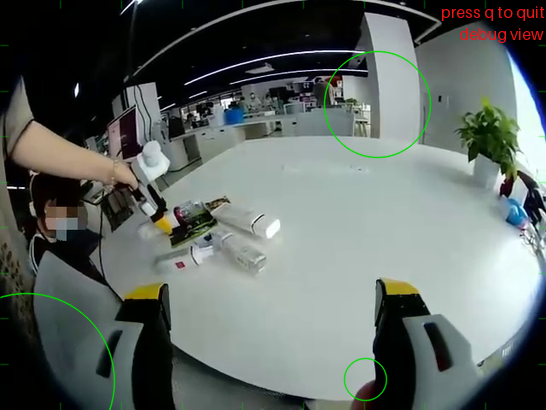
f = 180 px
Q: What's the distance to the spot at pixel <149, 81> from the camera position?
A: 3.03 meters.
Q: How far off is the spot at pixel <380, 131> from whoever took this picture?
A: 2.08 meters.
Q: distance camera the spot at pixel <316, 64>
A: 4.20 meters.
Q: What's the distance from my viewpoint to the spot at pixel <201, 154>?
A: 2.95 meters.
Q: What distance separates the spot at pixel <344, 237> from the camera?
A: 0.30 meters.
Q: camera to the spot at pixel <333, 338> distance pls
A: 0.15 meters.
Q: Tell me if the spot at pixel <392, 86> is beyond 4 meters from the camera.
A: No.
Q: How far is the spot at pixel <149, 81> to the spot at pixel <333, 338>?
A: 5.49 meters.
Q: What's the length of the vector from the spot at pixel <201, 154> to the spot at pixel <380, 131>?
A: 2.93 meters.
